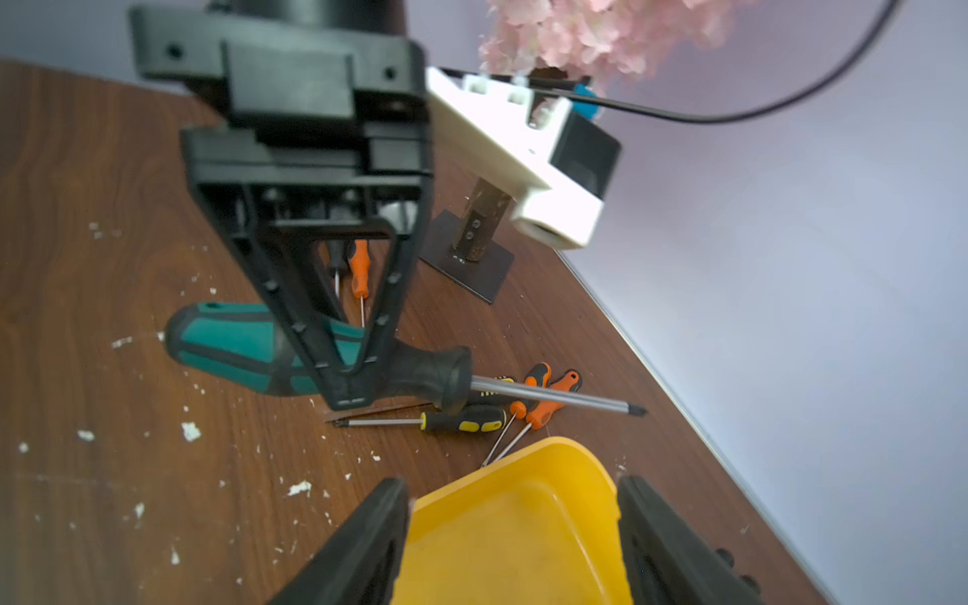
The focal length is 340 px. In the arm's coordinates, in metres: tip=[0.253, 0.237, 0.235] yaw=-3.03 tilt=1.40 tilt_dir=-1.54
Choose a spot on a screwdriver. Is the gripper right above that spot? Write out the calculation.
Screwdriver: pixel (479, 419)
Going straight down, the gripper lands: below the picture
Offset right in the picture ≈ 0.065 m
Offset up in the picture ≈ 0.164 m
Picture right, in the arm's axes = (cos(yaw), sin(yaw)) = (cos(-3.03), sin(-3.03)) = (-0.994, -0.111)
Picture up, in the arm's axes = (-sin(yaw), cos(yaw)) = (0.111, -0.994)
Move = offset right · picture right + offset up · picture up = 0.065 · (-0.994, -0.111) + 0.164 · (0.111, -0.994) = (-0.046, -0.170) m
Target = tip + move = (0.253, 0.237) + (-0.046, -0.170) = (0.207, 0.067) m
Length of the move = √((-0.046)² + (-0.170)²) = 0.176 m
Lined up (within 0.02 m)? 0.176 ≥ 0.02, so no
